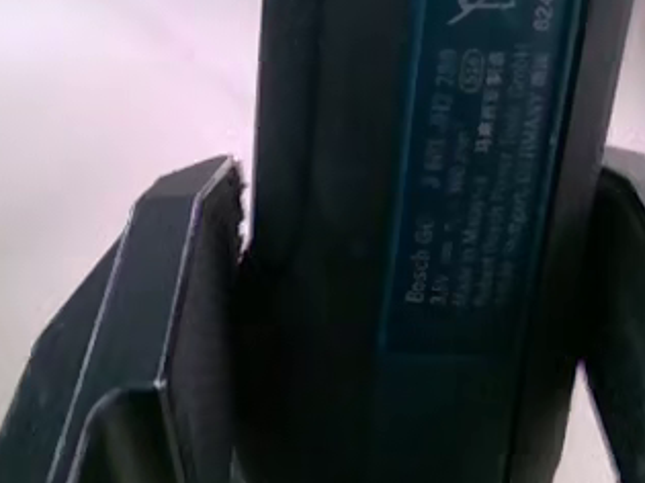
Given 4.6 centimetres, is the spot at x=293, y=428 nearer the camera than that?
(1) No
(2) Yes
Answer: (1) No
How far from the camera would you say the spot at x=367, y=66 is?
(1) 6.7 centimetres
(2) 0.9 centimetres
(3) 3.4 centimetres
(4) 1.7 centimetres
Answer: (1) 6.7 centimetres
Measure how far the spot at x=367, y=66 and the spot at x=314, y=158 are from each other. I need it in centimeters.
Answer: 1.0 centimetres
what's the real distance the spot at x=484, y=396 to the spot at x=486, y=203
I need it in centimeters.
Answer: 2.1 centimetres
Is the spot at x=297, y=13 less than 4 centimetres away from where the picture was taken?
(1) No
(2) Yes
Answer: (1) No
